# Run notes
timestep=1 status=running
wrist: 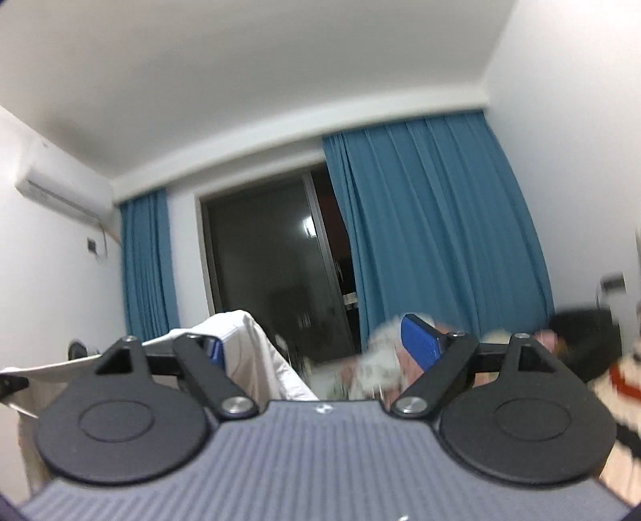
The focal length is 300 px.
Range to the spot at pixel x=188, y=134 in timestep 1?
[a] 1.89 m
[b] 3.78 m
[a]
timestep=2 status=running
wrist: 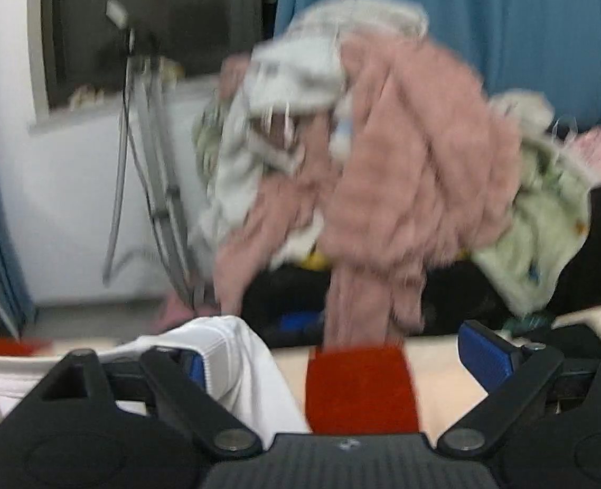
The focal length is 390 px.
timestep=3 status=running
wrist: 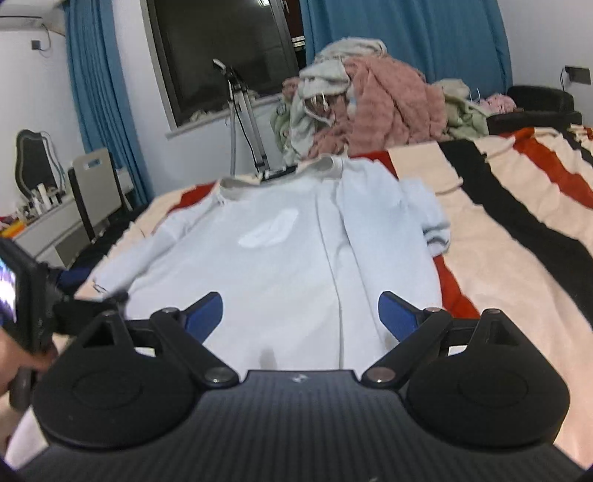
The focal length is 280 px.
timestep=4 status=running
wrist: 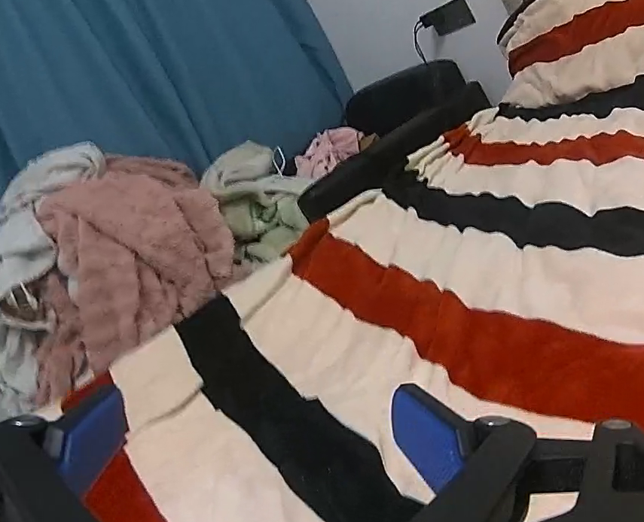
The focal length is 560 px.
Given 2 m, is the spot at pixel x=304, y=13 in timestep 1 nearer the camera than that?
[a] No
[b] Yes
[b]
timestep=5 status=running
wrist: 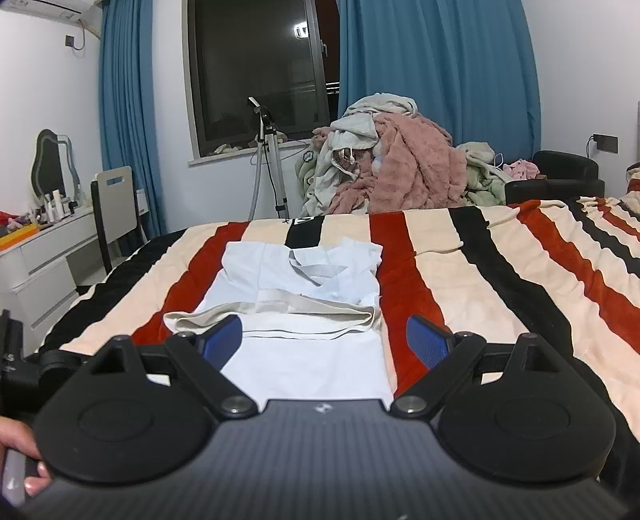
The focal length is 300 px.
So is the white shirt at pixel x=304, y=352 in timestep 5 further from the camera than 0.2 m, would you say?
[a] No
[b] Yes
[b]
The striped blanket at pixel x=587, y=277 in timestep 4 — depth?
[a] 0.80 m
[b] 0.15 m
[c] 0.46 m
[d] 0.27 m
[c]
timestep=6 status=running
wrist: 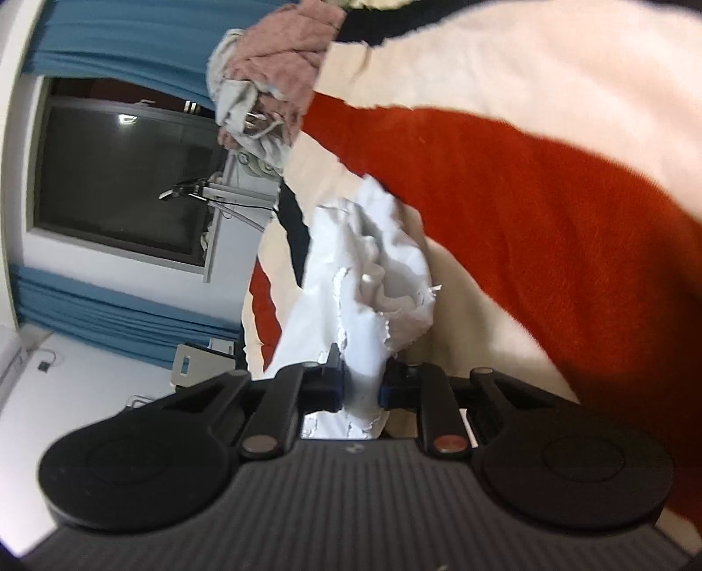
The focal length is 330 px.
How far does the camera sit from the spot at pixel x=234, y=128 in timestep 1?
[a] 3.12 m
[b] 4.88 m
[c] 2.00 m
[c]
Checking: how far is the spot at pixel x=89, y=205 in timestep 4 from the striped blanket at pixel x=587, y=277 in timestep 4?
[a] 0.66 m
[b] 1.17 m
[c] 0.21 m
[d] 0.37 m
[b]
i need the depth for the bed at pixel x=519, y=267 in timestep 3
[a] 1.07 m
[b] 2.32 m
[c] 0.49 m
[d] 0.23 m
[d]
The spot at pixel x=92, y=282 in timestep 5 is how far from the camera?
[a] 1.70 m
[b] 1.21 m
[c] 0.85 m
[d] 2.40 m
[b]
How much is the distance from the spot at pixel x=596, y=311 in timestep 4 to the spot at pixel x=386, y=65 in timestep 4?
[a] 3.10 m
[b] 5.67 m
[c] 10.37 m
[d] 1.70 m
[d]
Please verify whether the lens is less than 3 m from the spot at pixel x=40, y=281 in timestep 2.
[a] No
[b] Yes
[b]
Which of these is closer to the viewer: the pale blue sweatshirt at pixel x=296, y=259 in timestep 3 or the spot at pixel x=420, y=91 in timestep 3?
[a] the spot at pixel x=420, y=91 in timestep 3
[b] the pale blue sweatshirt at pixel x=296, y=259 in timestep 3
[b]
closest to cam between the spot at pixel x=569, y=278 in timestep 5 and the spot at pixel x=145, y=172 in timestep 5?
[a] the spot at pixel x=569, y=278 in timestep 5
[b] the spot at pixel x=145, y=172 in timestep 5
[a]
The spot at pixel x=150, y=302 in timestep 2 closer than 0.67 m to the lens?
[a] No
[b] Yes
[a]
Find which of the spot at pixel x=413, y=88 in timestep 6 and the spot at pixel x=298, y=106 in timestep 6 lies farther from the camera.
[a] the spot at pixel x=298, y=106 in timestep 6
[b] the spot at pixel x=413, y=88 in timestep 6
[a]
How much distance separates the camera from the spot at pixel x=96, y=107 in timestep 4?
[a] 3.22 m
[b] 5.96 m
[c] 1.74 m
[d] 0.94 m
[c]
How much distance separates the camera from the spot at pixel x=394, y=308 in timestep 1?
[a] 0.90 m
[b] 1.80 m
[b]
